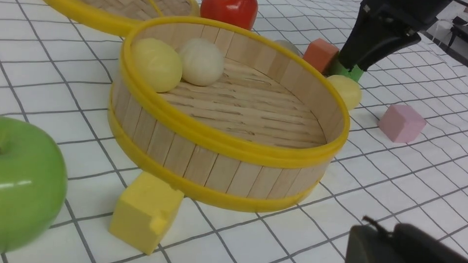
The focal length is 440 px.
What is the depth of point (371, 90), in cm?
64.4
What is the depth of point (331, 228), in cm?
38.1
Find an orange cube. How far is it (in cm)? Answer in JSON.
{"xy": [321, 53], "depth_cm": 61.7}
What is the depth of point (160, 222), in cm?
28.8
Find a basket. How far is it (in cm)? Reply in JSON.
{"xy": [209, 137], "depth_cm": 31.6}
